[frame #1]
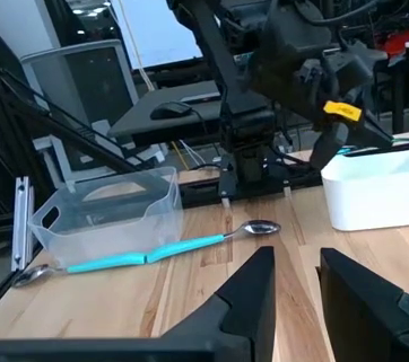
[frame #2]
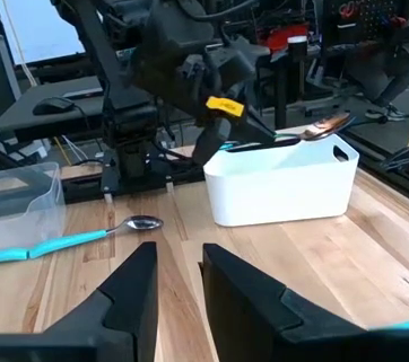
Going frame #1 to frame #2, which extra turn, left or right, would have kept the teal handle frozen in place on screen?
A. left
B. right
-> A.
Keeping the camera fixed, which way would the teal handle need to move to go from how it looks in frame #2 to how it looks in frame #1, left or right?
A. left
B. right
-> B.
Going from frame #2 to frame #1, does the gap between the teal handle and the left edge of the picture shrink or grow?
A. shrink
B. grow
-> B.
